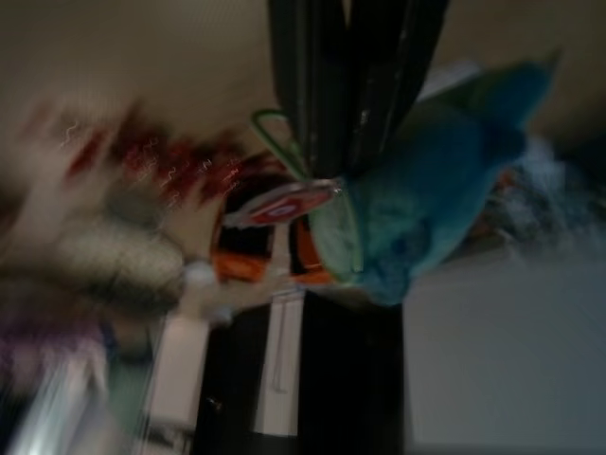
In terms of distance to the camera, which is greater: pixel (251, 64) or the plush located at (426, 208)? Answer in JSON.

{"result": "pixel (251, 64)"}

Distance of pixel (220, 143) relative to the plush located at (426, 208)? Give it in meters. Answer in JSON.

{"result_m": 0.311}

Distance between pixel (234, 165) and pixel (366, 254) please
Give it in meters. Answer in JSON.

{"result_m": 0.319}

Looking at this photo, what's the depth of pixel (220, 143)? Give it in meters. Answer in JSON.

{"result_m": 0.374}

